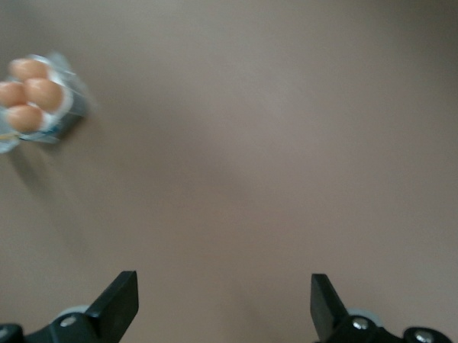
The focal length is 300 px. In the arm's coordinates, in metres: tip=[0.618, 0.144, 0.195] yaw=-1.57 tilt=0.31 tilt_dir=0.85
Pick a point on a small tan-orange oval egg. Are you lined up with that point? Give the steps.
Small tan-orange oval egg: pixel (24, 117)
Spot straight below the gripper: (272, 235)
Gap right in the picture ≈ -0.326 m
Gap up in the picture ≈ 0.154 m
Picture right, in the arm's axes = (cos(yaw), sin(yaw)) = (cos(-1.57), sin(-1.57)) = (0.001, -1.000)
Picture up, in the arm's axes = (-sin(yaw), cos(yaw)) = (1.000, 0.001)
Move = gap right · picture right + gap up · picture up = -0.326 · (0.001, -1.000) + 0.154 · (1.000, 0.001) = (0.154, 0.326) m
Goal = tip + move = (0.618, 0.144) + (0.154, 0.326) = (0.772, 0.470) m
Distance to move = √(0.154² + 0.326²) = 0.361 m
Lined up (within 0.02 m)? 0.361 ≥ 0.02, so no
